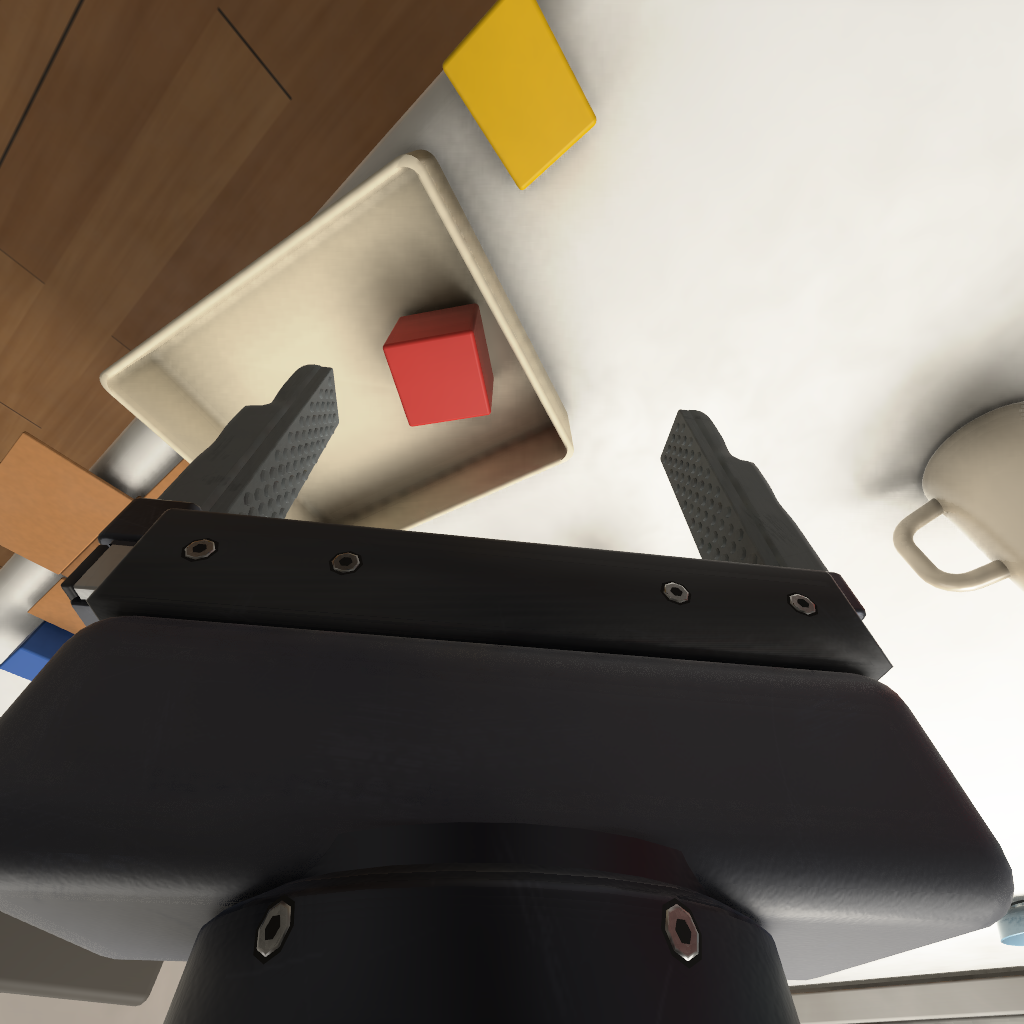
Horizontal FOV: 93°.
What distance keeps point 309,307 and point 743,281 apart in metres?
0.233

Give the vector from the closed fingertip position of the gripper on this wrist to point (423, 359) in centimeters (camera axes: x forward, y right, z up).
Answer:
(7.3, -4.1, 4.2)

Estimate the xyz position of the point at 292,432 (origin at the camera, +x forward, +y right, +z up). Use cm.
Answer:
(12.3, -5.6, 2.0)

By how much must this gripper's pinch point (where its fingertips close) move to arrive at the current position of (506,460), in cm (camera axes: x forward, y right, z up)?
(14.2, -0.2, 0.0)

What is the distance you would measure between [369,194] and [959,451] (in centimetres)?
37.1

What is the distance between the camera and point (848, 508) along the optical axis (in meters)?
0.353

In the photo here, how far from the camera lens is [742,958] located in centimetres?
4.0

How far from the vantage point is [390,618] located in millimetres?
65

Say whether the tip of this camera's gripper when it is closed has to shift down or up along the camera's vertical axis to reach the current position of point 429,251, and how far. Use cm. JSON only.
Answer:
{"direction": "up", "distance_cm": 10.0}

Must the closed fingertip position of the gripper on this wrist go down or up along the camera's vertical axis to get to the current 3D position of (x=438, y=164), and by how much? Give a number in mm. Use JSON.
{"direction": "up", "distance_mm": 126}

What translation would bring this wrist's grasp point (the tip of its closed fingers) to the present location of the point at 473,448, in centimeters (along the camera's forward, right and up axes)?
(15.7, -2.4, 1.0)

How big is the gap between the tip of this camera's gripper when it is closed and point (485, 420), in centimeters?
14.7

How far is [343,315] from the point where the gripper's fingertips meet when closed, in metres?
0.157

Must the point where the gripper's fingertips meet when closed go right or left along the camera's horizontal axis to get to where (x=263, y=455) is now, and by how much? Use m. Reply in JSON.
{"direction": "left", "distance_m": 0.055}

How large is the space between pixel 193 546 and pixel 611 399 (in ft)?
0.868

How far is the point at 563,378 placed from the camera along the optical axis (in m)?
0.291

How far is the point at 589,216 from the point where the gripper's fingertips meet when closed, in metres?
0.143

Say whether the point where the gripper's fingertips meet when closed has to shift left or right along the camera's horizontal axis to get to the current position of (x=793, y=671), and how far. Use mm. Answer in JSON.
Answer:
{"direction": "right", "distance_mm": 41}

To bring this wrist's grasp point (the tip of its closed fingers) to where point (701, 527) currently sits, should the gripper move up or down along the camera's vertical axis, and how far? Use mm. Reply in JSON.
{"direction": "down", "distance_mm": 36}

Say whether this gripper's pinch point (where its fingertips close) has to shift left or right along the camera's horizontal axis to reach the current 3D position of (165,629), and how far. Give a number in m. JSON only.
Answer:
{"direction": "left", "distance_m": 0.041}
